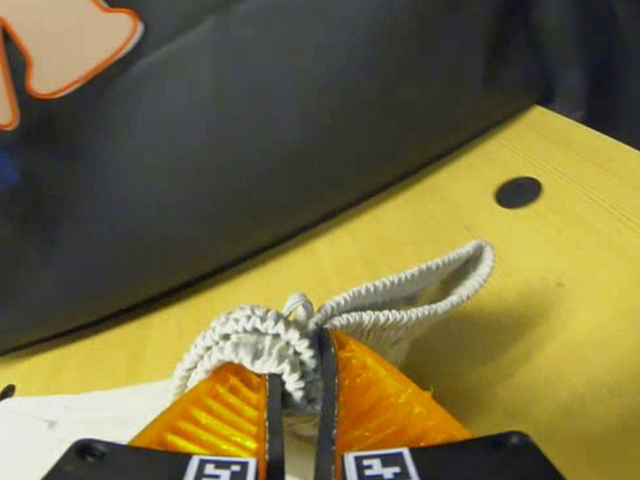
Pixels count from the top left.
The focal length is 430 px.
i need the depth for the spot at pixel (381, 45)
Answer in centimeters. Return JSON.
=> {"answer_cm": 42}
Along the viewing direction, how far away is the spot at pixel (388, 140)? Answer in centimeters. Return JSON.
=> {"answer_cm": 49}
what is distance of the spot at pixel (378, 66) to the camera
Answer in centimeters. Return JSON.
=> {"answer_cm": 43}
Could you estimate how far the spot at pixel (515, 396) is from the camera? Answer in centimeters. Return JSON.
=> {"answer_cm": 27}
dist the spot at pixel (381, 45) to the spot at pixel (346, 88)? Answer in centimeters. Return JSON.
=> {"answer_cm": 7}
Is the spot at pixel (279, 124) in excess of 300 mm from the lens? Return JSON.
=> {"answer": true}
